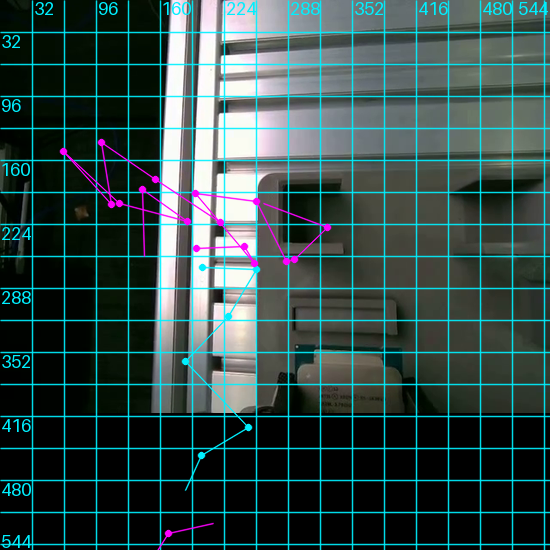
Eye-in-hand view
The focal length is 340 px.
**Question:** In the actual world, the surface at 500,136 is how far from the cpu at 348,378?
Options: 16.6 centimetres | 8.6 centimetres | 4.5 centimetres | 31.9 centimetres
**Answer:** 16.6 centimetres

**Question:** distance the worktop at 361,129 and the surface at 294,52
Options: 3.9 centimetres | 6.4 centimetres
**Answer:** 6.4 centimetres

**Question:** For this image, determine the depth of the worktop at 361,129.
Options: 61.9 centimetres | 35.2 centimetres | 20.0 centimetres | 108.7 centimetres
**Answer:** 20.0 centimetres

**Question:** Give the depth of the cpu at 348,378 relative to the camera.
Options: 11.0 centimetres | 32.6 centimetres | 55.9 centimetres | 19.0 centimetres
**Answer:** 11.0 centimetres

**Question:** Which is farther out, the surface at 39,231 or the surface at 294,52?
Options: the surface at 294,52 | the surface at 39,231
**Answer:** the surface at 39,231

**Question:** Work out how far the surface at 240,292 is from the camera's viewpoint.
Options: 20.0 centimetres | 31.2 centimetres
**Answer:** 20.0 centimetres

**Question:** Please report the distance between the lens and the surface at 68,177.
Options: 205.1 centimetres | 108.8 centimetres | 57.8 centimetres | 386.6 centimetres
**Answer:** 108.8 centimetres

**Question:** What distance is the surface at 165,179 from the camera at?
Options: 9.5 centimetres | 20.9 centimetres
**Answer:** 20.9 centimetres

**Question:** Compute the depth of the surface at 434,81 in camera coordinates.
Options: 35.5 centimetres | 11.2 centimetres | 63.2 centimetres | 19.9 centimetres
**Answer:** 19.9 centimetres

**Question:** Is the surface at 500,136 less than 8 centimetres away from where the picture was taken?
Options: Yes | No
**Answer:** No

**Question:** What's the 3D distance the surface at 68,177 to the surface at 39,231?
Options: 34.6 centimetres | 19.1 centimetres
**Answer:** 19.1 centimetres

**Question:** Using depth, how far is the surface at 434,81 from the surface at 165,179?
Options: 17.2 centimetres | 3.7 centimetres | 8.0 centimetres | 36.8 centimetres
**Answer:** 17.2 centimetres

